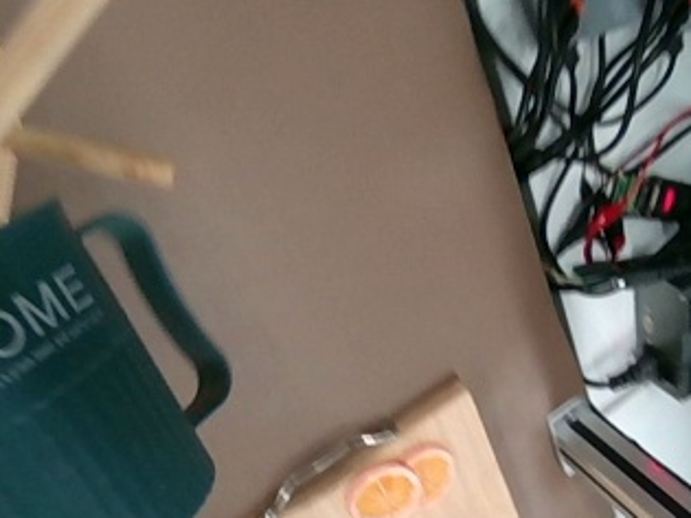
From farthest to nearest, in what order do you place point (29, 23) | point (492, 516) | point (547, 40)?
1. point (492, 516)
2. point (547, 40)
3. point (29, 23)

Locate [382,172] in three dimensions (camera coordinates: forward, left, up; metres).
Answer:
(0.535, -0.024, 0.052)

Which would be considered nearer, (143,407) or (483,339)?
(143,407)

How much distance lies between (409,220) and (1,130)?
1.293ft

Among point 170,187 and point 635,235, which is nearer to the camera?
point 170,187

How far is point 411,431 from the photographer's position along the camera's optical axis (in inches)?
24.15

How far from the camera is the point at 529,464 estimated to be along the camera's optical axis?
28.19 inches

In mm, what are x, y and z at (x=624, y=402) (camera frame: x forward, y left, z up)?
(753, -255, -131)

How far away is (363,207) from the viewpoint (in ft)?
1.769

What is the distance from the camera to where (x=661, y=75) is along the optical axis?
0.607 metres

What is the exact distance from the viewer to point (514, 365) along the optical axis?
65.7cm

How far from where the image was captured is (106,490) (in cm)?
22.6

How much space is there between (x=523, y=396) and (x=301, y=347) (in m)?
0.214

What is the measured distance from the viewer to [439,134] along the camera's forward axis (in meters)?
0.544

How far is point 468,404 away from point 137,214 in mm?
287

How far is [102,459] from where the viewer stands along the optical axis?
0.739ft

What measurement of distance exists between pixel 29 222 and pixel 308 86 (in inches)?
11.32

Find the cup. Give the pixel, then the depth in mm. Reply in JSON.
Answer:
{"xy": [5, 437], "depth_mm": 214}
